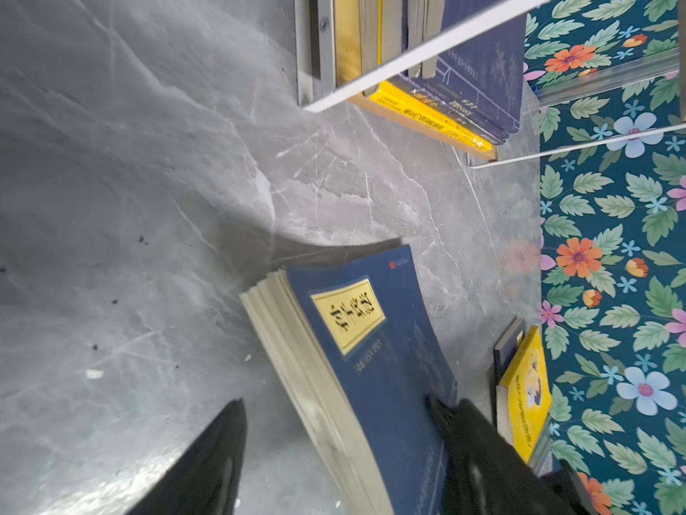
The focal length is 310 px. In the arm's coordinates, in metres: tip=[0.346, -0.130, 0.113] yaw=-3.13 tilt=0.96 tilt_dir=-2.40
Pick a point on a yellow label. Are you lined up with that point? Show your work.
Yellow label: pixel (350, 310)
Going straight down, the gripper lands at: (207, 363)
Gap right in the picture ≈ 0.053 m
Gap up in the picture ≈ 0.024 m
Picture right, in the arm's axes = (cos(yaw), sin(yaw)) = (cos(-3.13), sin(-3.13)) = (-1.000, -0.012)
Picture up, in the arm's axes = (-sin(yaw), cos(yaw)) = (0.012, -1.000)
Move = gap right * picture right + gap up * picture up = 0.053 * (-1.000, -0.012) + 0.024 * (0.012, -1.000) = (-0.053, -0.025) m
New position = tip + move = (0.346, -0.130) + (-0.053, -0.025) = (0.293, -0.155) m
Length of the move = sqrt((-0.053)^2 + (-0.025)^2) = 0.059 m
Lined up (within 0.02 m)? 0.059 >= 0.02, so no
